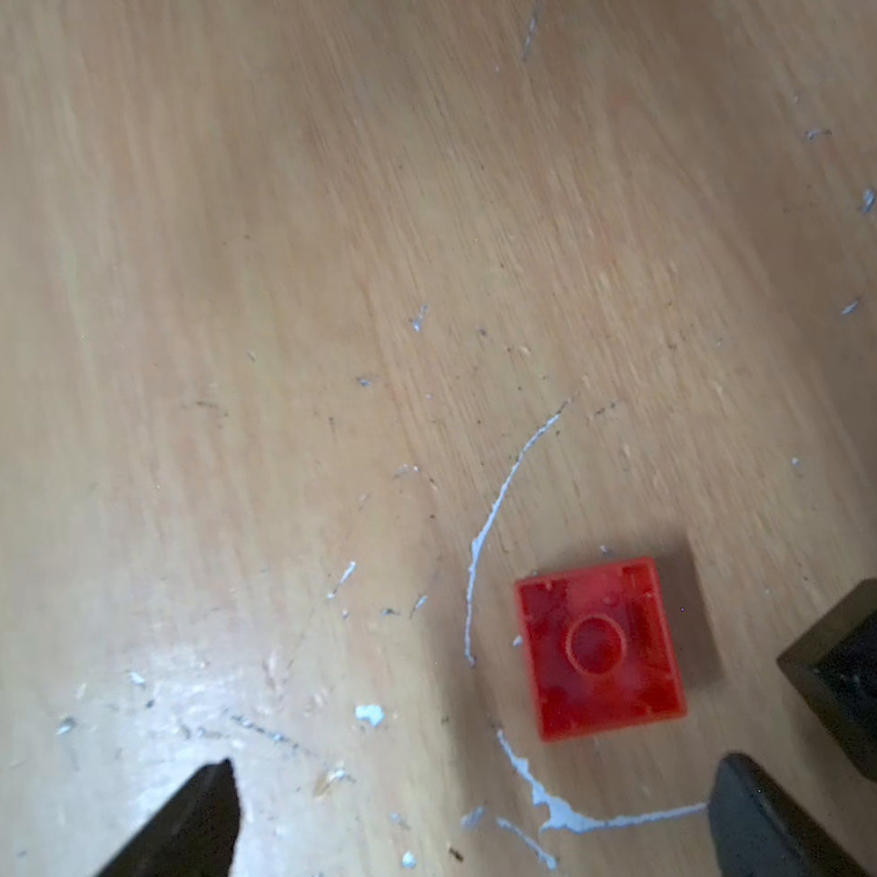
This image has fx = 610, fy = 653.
Left/right offset of the red square near [602, 660] with respect to the end effector in centimeters?
Answer: 3.1 cm to the right
How far must you still advance to be level with the red square near [602, 660] in centimeters?
Answer: 3.8 cm
